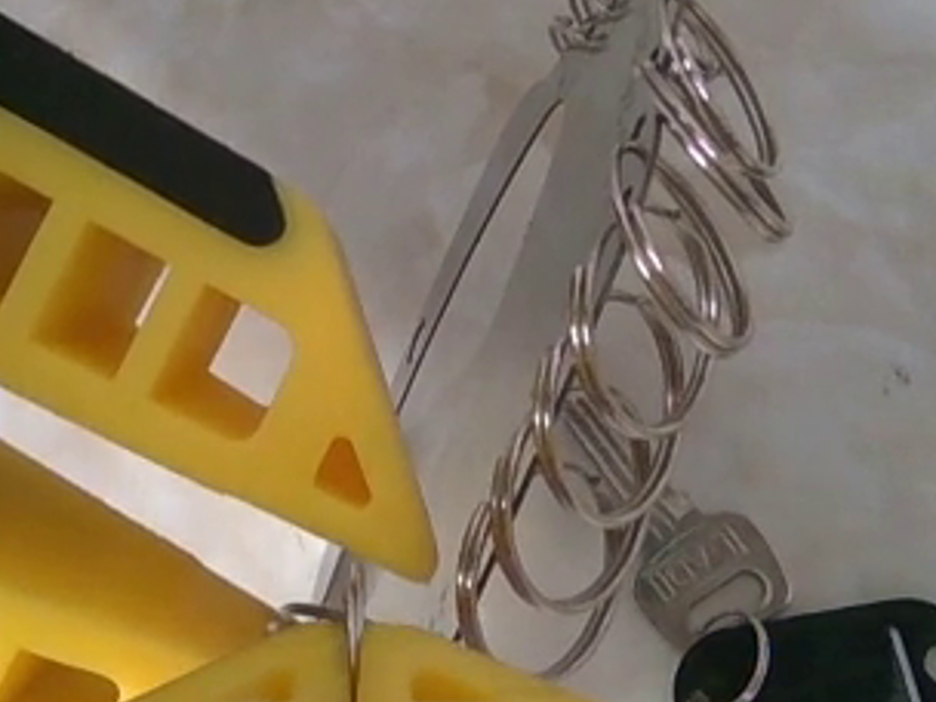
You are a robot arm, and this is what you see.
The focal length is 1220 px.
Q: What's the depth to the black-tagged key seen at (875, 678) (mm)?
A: ~193 mm.
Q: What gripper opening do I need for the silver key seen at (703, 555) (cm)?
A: ~2.4 cm.
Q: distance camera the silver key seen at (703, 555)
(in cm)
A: ~21.3 cm.
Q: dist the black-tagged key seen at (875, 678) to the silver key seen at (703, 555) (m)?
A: ~0.033 m.
